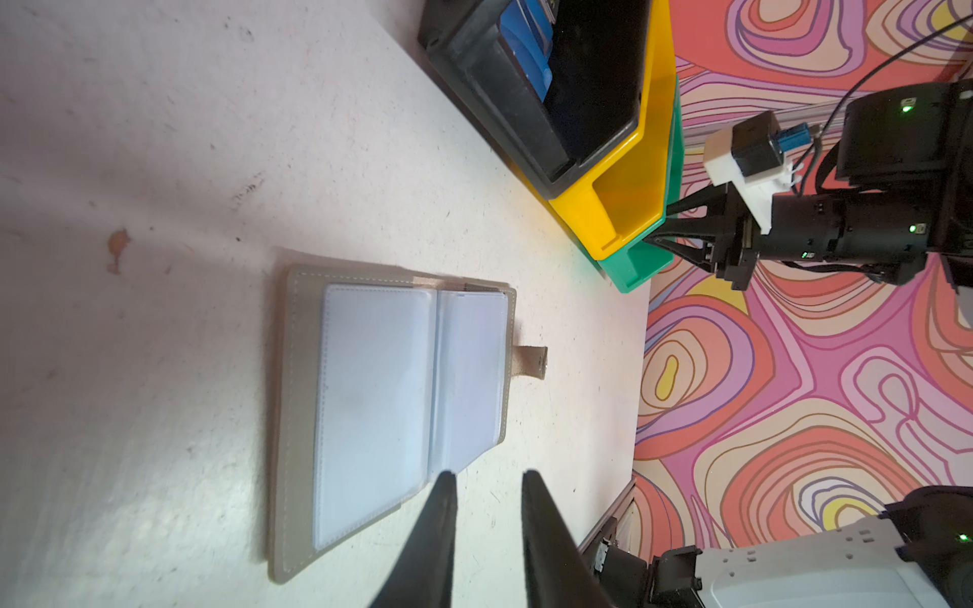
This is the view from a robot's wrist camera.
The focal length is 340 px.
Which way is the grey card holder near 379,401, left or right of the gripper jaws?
Relative to the end effector, the grey card holder near 379,401 falls on the left.
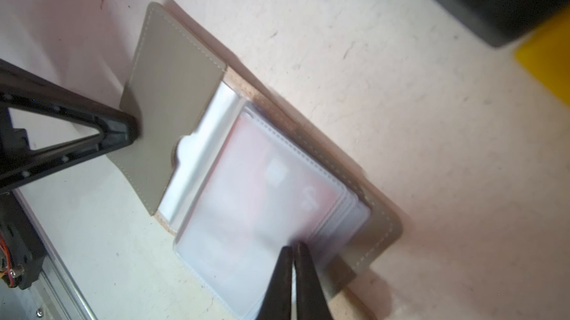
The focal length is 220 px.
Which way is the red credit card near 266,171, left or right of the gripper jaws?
Relative to the end effector, the red credit card near 266,171 falls on the left.
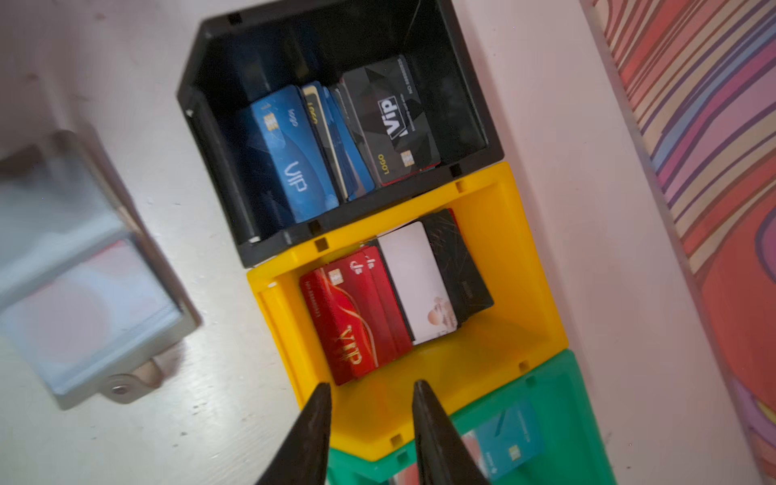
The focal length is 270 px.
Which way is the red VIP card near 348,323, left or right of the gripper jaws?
Relative to the end effector, the red VIP card near 348,323 falls on the left.
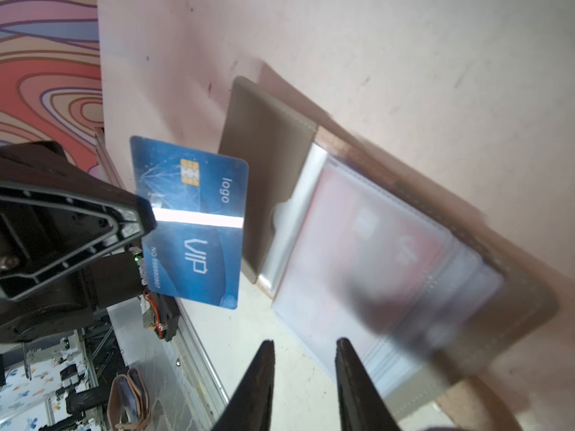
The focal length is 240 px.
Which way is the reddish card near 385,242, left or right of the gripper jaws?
Relative to the end effector, the reddish card near 385,242 falls on the right.
